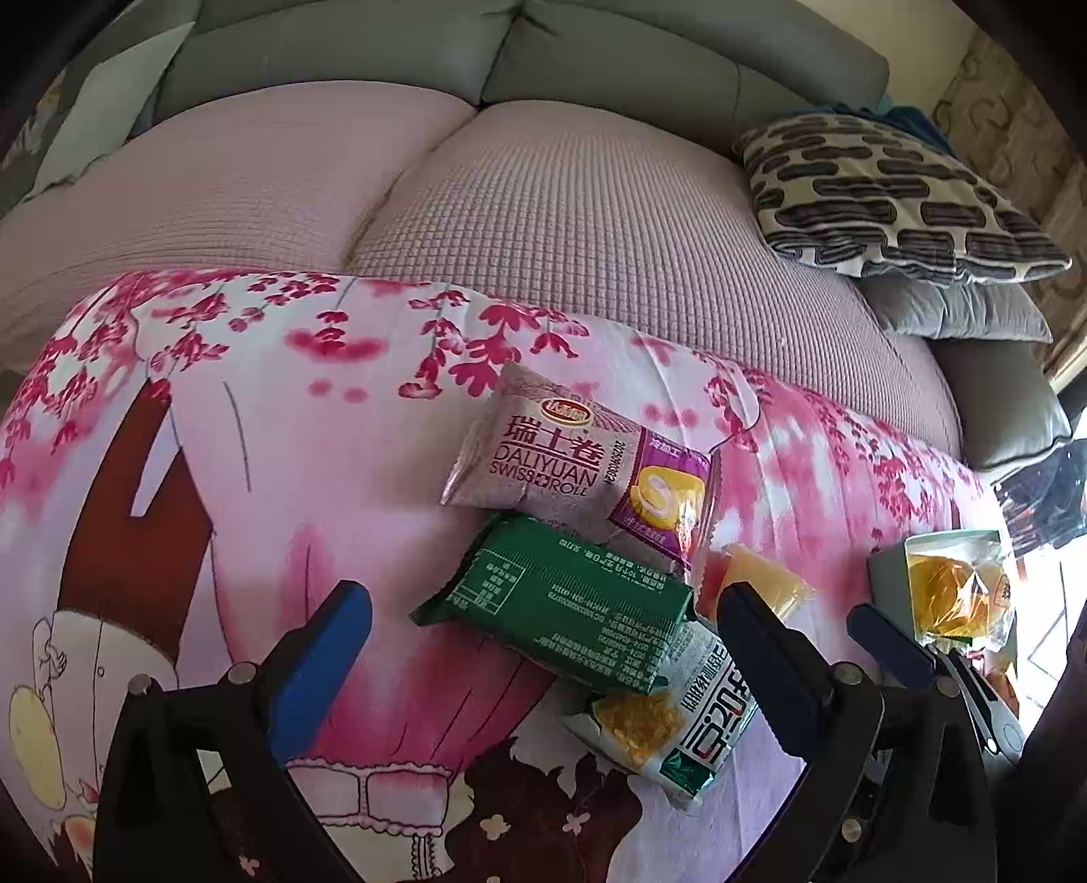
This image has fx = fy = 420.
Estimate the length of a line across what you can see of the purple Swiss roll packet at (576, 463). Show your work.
Physical size ≈ 9.0 cm
Edges: (469, 430), (704, 504)
Apparent size = √((704 - 469)² + (504 - 430)²) = 246 px
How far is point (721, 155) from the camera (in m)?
0.518
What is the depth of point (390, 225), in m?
0.254
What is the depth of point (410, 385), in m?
0.170
